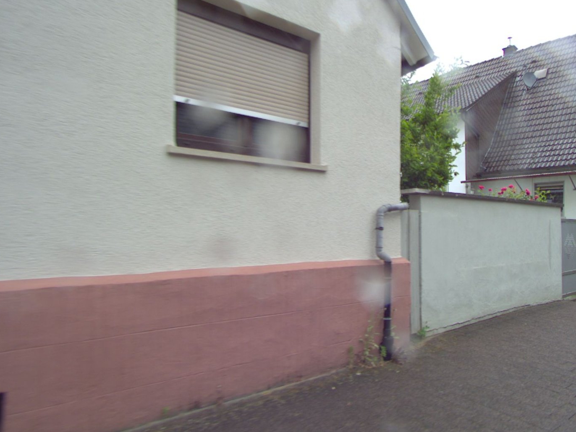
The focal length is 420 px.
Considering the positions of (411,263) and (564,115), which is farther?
(564,115)

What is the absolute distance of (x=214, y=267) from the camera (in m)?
3.46

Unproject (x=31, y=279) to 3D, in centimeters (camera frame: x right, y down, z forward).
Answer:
(-161, 39, 278)

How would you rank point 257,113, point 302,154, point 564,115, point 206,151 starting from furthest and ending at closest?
point 564,115
point 302,154
point 257,113
point 206,151

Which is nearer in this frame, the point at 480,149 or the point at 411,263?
the point at 411,263

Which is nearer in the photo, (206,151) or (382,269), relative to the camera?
(206,151)

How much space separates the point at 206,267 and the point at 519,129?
54.1ft

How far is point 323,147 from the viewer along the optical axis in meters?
4.21

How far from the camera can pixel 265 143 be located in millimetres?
4042

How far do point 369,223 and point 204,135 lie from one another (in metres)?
2.00

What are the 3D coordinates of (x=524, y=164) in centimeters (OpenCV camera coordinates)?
(857, -180, 1445)

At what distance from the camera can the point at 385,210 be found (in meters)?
4.72

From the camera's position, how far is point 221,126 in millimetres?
7210

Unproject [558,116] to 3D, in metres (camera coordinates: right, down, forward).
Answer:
(10.38, -3.69, 15.21)

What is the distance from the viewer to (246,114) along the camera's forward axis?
390cm

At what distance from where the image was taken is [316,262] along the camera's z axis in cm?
406

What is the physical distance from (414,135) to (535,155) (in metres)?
10.3

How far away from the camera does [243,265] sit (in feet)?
11.9

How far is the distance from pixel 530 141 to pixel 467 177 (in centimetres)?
286

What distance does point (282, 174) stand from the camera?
12.9ft

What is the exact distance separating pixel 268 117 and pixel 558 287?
6789mm

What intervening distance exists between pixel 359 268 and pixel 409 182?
257cm

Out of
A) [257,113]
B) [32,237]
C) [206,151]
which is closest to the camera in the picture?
[32,237]
